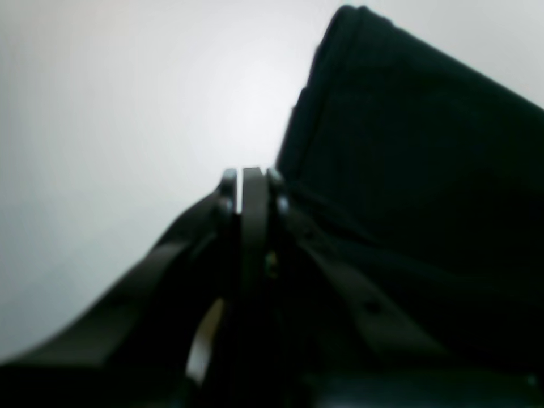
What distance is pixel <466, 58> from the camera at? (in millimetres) around 187 millimetres
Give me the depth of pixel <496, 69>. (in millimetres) around 190 millimetres
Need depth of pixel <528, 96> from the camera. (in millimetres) around 191 millimetres
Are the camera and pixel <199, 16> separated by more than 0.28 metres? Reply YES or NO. NO
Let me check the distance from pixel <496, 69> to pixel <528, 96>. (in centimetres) around 2.5 centimetres
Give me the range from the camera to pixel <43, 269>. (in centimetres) around 11.9 centimetres
